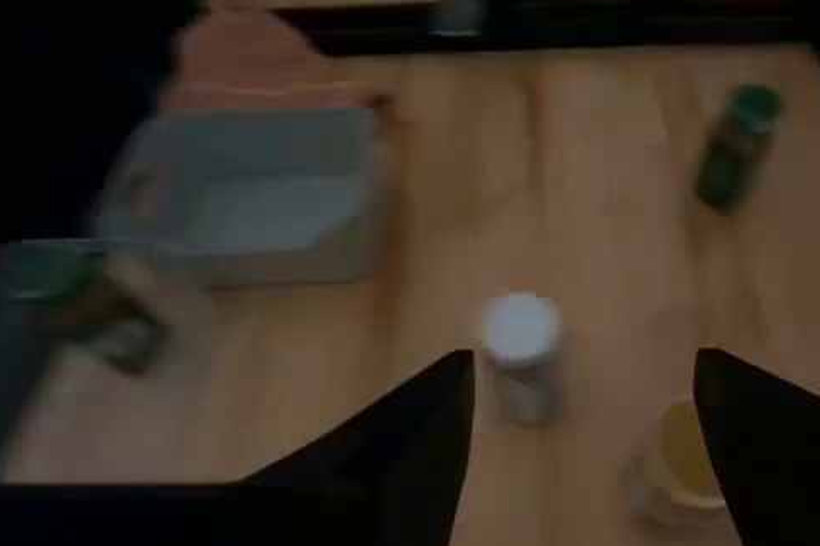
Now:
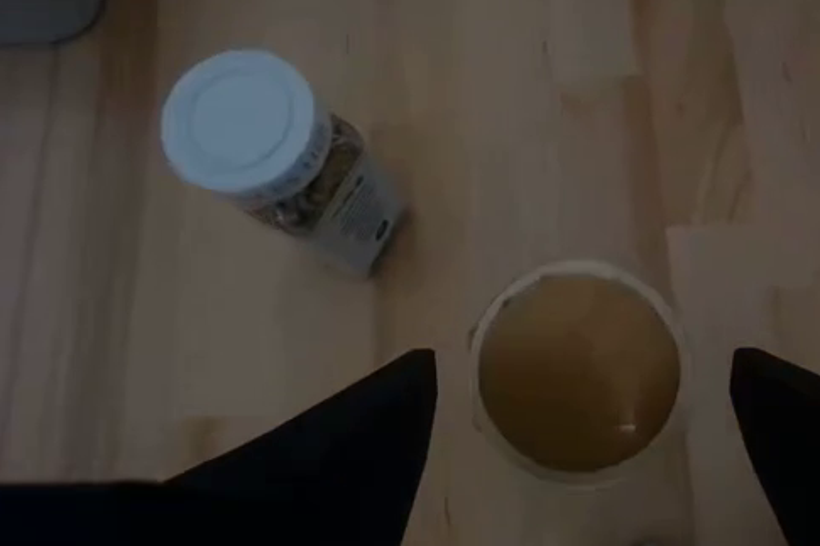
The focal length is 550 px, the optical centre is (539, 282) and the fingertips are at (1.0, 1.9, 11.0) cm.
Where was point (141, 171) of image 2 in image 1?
[392, 357]
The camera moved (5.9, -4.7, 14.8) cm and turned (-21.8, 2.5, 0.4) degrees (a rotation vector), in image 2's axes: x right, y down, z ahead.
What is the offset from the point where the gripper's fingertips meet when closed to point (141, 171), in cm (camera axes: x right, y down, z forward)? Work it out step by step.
Match in image 1: (392, 357)
Lens distortion: small
With the camera's turn undone = (392, 357) rotated by (21.8, -2.5, -0.4) degrees = (362, 145)
Disparity in x = 362 − 141 = 221 px
Pixels from centre = 362 − 539 = -177 px
Depth = (focal length × move right − pixels from centre × move ahead) / disparity = (550 × 5.9 − (-177) × 14.8) / 221 = (3245 − (-2619.6)) / 221 = 5864.6 / 221 = 26.5 cm
Right of the camera ≈ -19.5 cm
Down from the camera ≈ -5.4 cm
From the fingertips = (right, down, depth) − fingertips = (-19.5, -5.4, 26.5) − (1.0, 1.9, 11.0) = (-20.5, -7.3, 15.5) cm
Would closing now pinch that exact spot? no
